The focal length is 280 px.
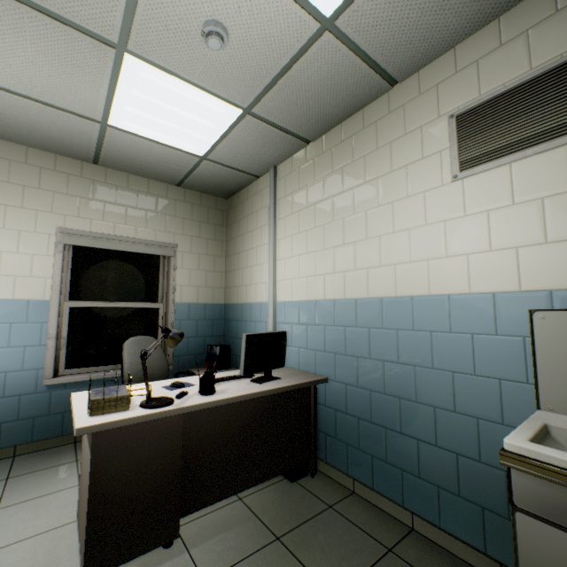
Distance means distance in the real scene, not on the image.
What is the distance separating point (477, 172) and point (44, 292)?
419 centimetres

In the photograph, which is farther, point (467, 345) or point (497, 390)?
point (467, 345)

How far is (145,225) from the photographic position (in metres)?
3.85

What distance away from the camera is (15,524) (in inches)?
78.0

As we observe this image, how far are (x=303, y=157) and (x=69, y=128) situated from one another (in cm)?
237

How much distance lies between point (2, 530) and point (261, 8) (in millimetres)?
3778

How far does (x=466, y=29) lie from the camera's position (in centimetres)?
182

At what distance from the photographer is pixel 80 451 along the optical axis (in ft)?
9.87

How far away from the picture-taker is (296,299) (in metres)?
3.10

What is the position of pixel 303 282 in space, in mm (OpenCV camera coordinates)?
(213, -14, 3023)

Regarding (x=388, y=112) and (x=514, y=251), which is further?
(x=388, y=112)

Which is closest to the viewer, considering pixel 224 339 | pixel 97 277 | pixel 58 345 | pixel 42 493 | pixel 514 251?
pixel 514 251

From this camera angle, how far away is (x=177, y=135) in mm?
2924

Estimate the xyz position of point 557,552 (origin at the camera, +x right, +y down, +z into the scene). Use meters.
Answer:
(0.97, 0.95, 1.00)

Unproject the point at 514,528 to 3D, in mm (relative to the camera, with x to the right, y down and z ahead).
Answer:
(894, 949, 1099)

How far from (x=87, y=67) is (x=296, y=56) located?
156 cm

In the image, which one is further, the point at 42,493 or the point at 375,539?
the point at 42,493

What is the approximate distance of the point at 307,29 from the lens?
1.83 meters

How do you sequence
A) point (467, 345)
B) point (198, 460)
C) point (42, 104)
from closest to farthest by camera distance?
point (467, 345), point (198, 460), point (42, 104)

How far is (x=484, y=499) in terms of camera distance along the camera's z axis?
5.43ft

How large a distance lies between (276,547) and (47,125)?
406 cm

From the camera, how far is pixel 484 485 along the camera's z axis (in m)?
1.66

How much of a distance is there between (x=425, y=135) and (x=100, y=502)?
3113mm
